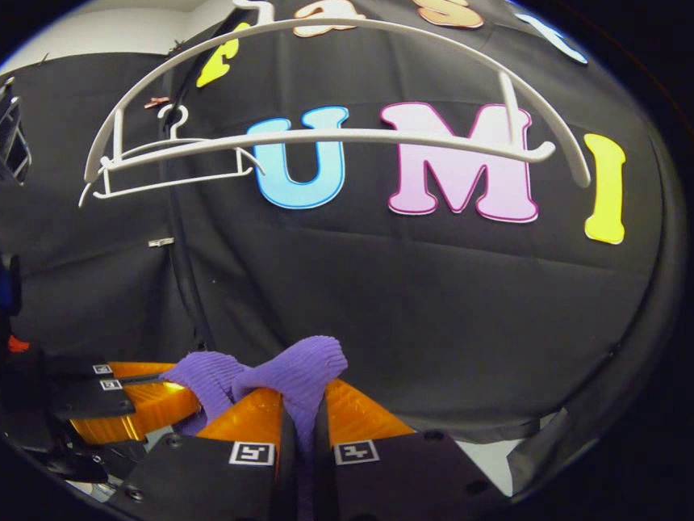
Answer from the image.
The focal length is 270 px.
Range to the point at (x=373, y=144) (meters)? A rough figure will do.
0.51 meters
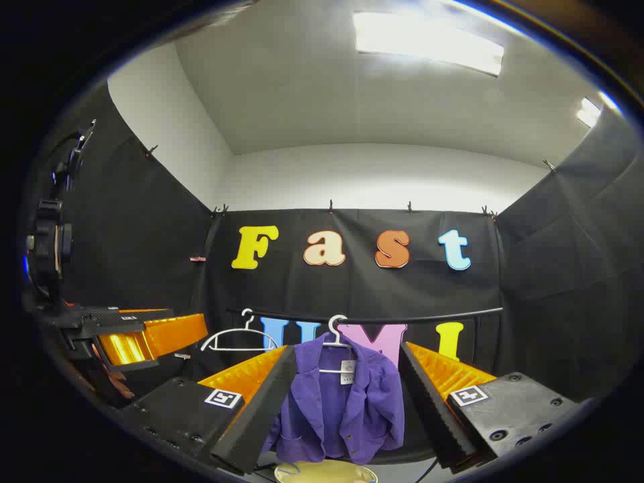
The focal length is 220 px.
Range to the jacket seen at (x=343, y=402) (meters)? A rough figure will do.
0.41 meters
